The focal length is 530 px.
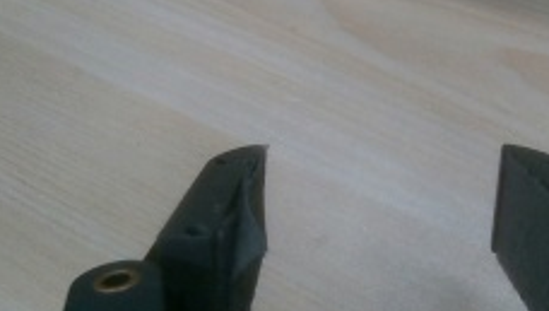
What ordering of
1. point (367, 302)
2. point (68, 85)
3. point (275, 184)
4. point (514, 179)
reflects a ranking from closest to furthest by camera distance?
point (514, 179), point (367, 302), point (275, 184), point (68, 85)

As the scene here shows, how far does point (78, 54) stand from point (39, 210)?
0.198ft

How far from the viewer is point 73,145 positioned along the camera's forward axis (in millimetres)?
180

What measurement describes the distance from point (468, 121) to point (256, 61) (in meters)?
0.073

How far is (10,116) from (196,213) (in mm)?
139

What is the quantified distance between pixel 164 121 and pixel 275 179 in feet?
0.145

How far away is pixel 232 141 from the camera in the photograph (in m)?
0.169

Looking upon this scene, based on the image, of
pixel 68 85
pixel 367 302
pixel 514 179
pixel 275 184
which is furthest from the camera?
pixel 68 85

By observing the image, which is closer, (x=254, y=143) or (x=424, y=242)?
(x=424, y=242)

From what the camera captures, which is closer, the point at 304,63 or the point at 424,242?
the point at 424,242

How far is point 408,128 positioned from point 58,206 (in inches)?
4.36

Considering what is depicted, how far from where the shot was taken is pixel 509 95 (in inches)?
6.12

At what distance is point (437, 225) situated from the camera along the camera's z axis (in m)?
0.143

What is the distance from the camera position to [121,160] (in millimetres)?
174

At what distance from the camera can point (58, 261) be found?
16.2cm

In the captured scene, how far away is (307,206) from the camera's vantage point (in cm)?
15.4

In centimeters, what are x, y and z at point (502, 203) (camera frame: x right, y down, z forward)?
(4.4, 0.9, 9.7)

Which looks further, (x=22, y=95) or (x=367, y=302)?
(x=22, y=95)

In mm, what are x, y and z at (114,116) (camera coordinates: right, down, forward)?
(-53, -13, 182)

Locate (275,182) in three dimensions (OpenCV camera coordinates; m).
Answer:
(0.001, 0.008, 0.159)

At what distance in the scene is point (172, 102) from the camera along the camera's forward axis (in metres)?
0.180

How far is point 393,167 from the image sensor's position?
15.3cm
